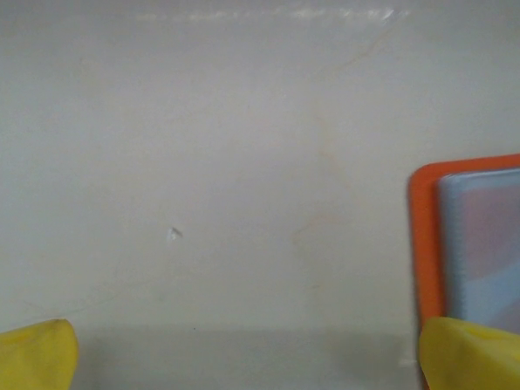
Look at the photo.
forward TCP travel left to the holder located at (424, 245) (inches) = 1
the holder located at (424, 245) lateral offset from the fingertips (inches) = right: 2
